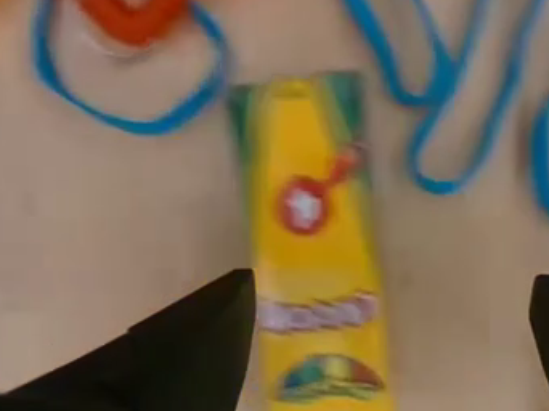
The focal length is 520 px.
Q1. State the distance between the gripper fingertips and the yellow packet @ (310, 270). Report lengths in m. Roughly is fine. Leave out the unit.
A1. 0.02

